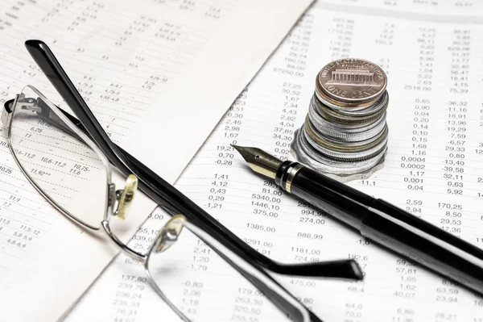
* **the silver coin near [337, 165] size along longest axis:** 0.026 metres
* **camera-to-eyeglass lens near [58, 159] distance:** 0.270 metres
